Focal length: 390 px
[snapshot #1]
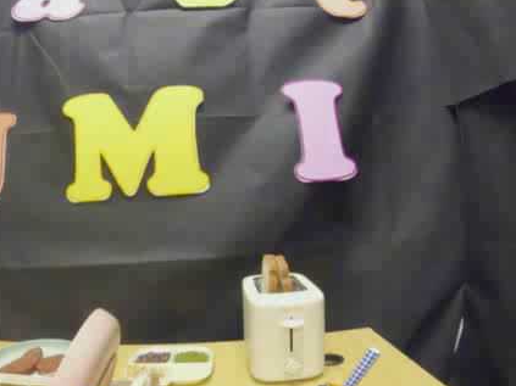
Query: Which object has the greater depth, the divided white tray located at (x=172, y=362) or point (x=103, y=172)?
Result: point (x=103, y=172)
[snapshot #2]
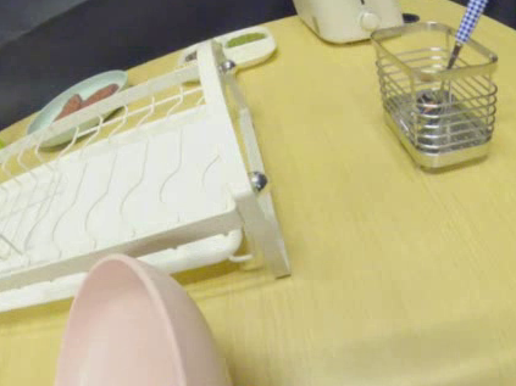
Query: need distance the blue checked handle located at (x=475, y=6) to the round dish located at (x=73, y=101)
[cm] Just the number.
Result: 64.3
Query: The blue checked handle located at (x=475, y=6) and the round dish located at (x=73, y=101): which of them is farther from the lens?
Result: round dish
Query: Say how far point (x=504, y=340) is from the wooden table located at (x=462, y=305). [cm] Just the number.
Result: 3.8
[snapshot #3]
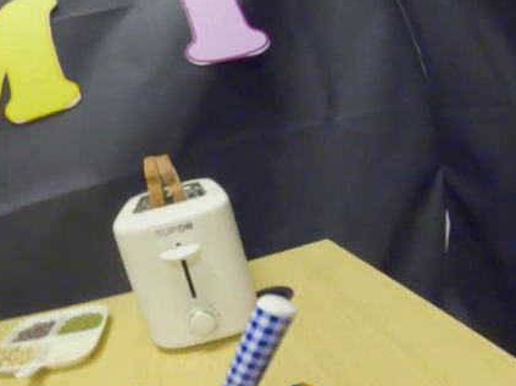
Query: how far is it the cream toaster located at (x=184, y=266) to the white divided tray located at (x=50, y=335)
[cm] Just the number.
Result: 26.5
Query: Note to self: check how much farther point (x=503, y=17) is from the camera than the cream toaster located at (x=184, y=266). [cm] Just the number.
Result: 14.4
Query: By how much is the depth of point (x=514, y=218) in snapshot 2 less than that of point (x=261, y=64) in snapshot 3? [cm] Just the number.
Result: 48.5
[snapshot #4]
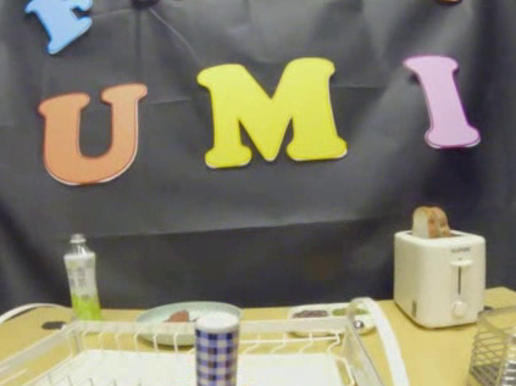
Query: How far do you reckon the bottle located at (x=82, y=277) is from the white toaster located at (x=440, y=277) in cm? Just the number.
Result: 61.5
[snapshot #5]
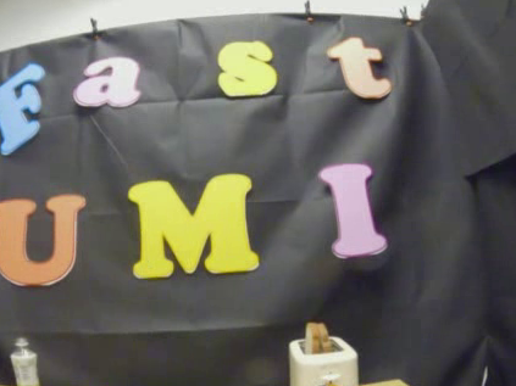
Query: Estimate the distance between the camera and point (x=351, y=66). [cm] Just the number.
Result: 129.2
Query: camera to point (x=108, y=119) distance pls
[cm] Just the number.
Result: 115.6
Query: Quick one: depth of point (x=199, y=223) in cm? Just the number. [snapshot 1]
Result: 92.0
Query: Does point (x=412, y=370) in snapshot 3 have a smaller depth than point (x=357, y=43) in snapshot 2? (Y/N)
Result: Y
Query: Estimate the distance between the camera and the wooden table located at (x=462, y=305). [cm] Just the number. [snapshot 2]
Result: 20.4
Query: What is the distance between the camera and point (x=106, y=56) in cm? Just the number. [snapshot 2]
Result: 76.6
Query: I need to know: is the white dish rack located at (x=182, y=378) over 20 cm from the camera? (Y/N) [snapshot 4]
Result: Y
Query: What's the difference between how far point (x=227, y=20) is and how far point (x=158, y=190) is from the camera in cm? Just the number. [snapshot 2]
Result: 40.1
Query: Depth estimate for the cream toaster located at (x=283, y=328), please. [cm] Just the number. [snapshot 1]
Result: 58.0
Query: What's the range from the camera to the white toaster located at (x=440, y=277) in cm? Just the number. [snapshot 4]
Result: 58.1
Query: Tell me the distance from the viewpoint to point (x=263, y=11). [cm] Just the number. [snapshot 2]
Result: 76.1
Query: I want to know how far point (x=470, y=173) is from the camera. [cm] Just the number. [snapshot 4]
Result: 93.7
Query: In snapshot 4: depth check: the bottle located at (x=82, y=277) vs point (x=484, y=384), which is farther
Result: bottle located at (x=82, y=277)
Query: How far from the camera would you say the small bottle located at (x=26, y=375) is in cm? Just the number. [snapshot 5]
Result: 65.3
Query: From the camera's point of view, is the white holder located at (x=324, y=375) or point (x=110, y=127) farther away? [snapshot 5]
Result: point (x=110, y=127)
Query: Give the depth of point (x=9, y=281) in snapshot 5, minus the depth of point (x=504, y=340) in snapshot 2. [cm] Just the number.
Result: 78.7
